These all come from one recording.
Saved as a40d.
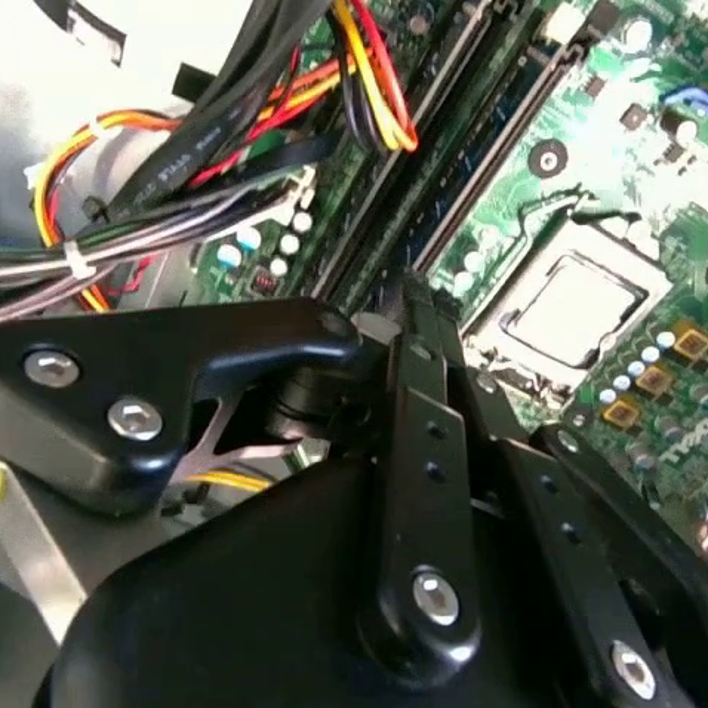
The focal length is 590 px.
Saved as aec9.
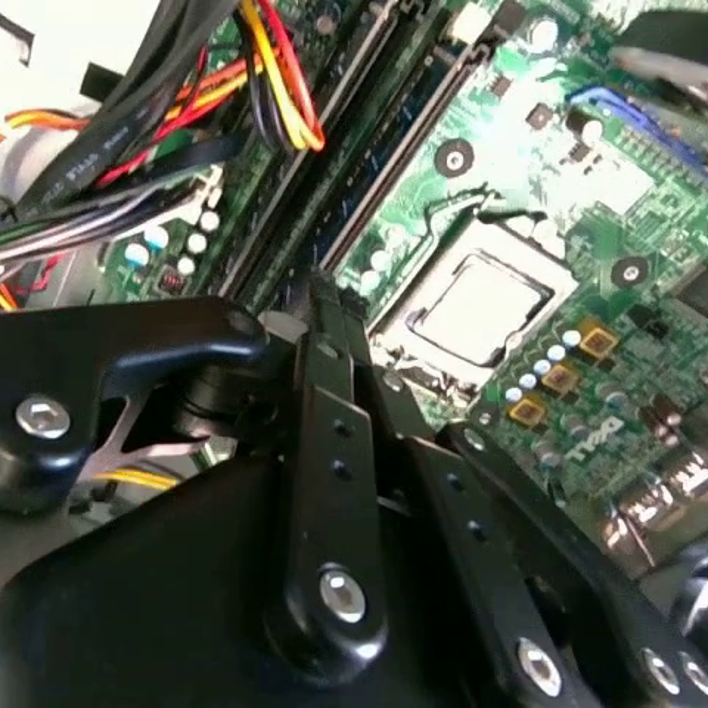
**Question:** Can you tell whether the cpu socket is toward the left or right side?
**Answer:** right

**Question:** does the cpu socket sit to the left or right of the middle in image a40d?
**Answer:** right

